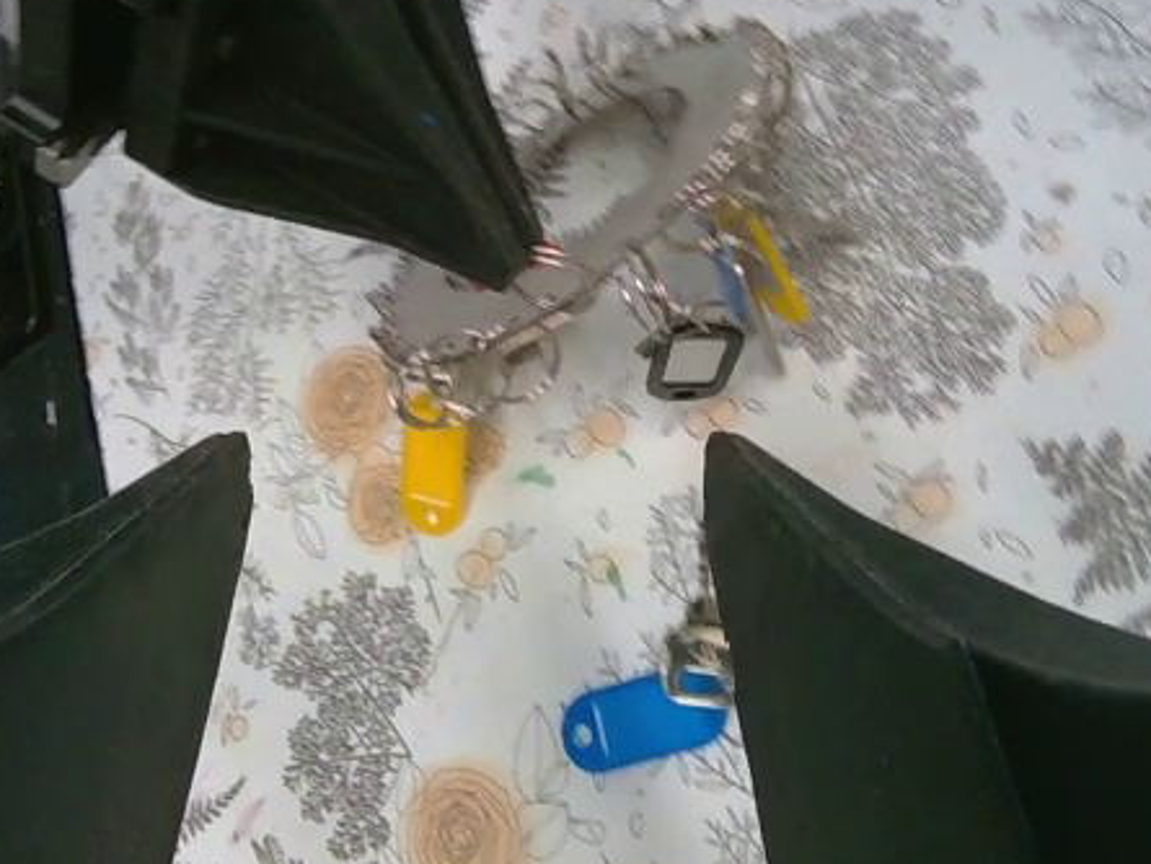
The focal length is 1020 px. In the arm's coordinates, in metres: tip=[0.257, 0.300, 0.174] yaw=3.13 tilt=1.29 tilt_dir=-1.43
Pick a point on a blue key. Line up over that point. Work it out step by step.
Blue key: at (622, 725)
Going straight down, the gripper lands at: (738, 587)
Error right in the image ≈ -0.035 m
Error up in the image ≈ -0.036 m
Image right, in the arm's axes = (cos(yaw), sin(yaw)) = (cos(3.13), sin(3.13)) = (-1.000, 0.012)
Image up, in the arm's axes = (-sin(yaw), cos(yaw)) = (-0.012, -1.000)
Move = error right × image right + error up × image up = -0.035 × (-1.000, 0.012) + (-0.036) × (-0.012, -1.000) = (0.035, 0.036) m
New position = tip + move = (0.257, 0.300) + (0.035, 0.036) = (0.292, 0.336) m
Distance to move = √(0.035² + 0.036²) = 0.050 m
Lined up to begin with (within 0.02 m)? 0.050 ≥ 0.02, so no
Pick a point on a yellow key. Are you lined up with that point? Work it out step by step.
Yellow key: at (433, 453)
Going straight down, the gripper lands at: (738, 587)
Error right in the image ≈ -0.090 m
Error up in the image ≈ 0.044 m
Image right, in the arm's axes = (cos(yaw), sin(yaw)) = (cos(3.13), sin(3.13)) = (-1.000, 0.012)
Image up, in the arm's axes = (-sin(yaw), cos(yaw)) = (-0.012, -1.000)
Move = error right × image right + error up × image up = -0.090 × (-1.000, 0.012) + 0.044 × (-0.012, -1.000) = (0.089, -0.045) m
New position = tip + move = (0.257, 0.300) + (0.089, -0.045) = (0.346, 0.255) m
Distance to move = √(0.089² + (-0.045)²) = 0.100 m
Lined up (within 0.02 m)? 0.100 ≥ 0.02, so no
